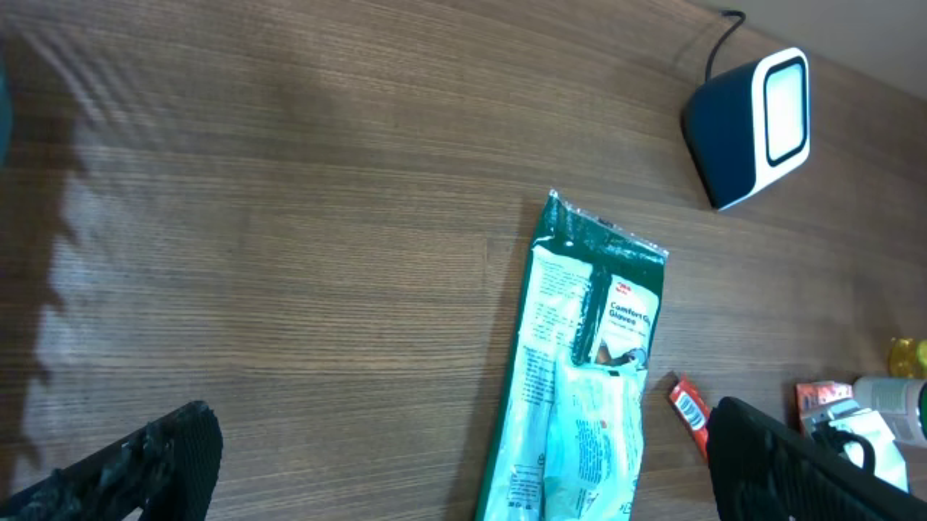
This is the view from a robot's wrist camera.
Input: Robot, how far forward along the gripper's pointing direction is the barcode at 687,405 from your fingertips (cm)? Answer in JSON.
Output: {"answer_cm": 23.7}
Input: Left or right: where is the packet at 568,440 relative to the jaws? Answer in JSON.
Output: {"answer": "right"}
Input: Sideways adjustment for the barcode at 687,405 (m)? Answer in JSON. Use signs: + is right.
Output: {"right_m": 0.190}
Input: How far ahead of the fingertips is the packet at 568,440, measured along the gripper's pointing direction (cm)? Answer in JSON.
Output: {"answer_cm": 16.0}
